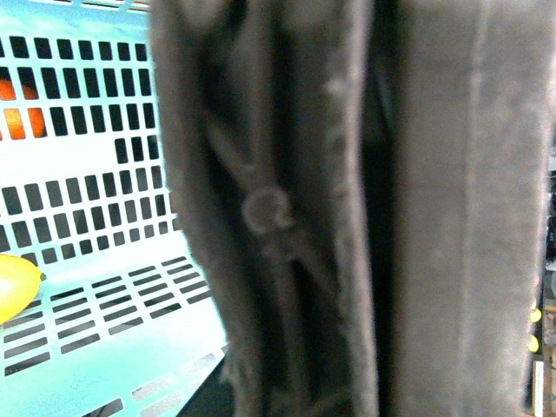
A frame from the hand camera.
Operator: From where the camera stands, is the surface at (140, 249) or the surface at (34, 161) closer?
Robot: The surface at (34, 161).
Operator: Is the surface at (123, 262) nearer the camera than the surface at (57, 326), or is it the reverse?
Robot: The surface at (57, 326).
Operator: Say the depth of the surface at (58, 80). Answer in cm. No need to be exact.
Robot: Around 25 cm.
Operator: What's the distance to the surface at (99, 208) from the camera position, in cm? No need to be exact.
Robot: Around 29 cm.
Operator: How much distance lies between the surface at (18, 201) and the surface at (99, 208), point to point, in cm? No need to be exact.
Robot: Around 6 cm.
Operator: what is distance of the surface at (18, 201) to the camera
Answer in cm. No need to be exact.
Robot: Around 26 cm.
